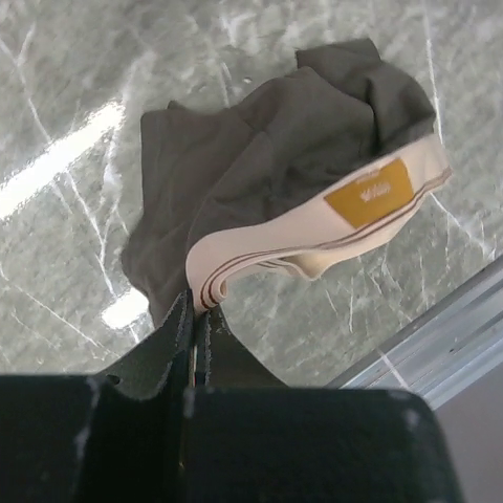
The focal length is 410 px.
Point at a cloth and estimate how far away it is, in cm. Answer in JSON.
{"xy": [234, 180], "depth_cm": 24.5}
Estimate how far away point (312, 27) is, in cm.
29.0
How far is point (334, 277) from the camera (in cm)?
34.8
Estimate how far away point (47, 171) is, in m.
0.29
